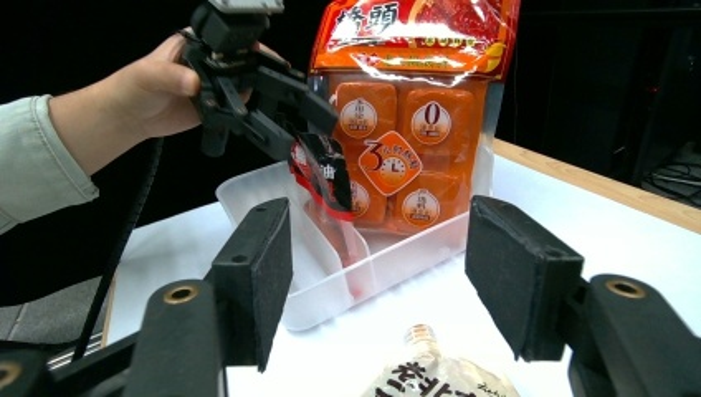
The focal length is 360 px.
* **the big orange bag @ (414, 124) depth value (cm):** 32.8
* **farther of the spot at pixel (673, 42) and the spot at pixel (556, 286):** spot at pixel (673, 42)
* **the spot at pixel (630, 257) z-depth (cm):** 31.1
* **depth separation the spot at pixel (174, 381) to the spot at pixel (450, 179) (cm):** 28.7
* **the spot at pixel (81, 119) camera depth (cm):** 31.4
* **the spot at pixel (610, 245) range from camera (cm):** 32.8
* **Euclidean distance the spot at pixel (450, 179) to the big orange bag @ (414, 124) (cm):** 6.1
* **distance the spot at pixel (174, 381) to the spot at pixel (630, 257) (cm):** 37.7
